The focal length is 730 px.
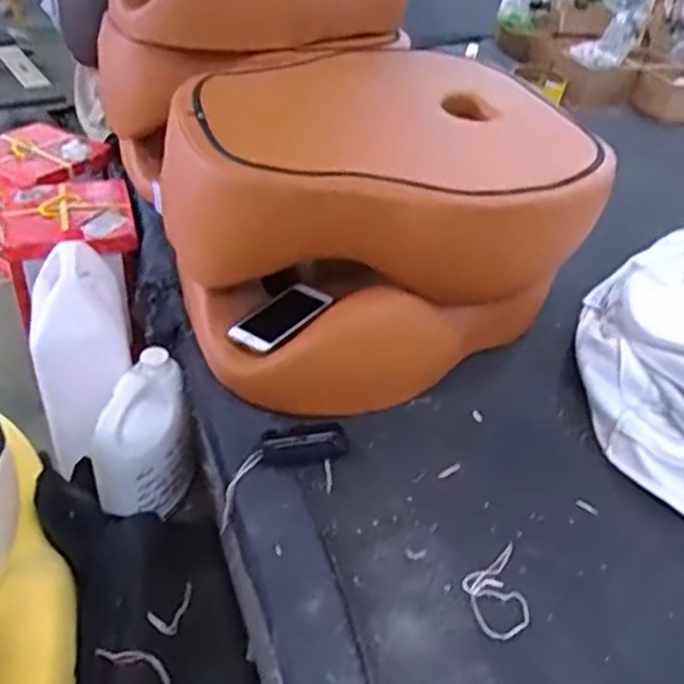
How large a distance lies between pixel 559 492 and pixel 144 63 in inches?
39.26

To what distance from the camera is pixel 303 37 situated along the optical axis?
1.36 m

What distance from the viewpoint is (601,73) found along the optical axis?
208.8cm

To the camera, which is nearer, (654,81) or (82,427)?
(82,427)

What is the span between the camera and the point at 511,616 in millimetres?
778

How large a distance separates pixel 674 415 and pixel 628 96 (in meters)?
1.38

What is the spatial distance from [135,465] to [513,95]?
2.573 ft

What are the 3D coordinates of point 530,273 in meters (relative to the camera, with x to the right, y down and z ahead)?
(0.251, -0.091, 0.973)

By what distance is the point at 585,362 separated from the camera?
3.495 ft

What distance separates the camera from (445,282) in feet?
3.29

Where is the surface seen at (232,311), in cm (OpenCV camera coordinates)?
(-15.9, -4.4, 106.5)

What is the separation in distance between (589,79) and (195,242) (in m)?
1.49

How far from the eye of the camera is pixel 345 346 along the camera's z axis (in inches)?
37.02

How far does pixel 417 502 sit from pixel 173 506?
0.49 meters

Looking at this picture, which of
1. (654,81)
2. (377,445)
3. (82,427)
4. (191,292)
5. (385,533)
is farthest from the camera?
(654,81)

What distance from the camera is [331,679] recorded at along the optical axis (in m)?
0.72

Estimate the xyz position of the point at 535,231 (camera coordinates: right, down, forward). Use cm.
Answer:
(25.3, -14.5, 95.0)

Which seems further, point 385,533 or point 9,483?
point 9,483

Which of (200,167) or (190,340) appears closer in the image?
(200,167)

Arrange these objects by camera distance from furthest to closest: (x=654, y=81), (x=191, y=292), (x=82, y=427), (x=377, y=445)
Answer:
(x=654, y=81), (x=82, y=427), (x=191, y=292), (x=377, y=445)

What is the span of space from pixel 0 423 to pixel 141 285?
0.37 meters

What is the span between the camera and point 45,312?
1.11 meters

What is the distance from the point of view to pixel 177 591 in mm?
1069
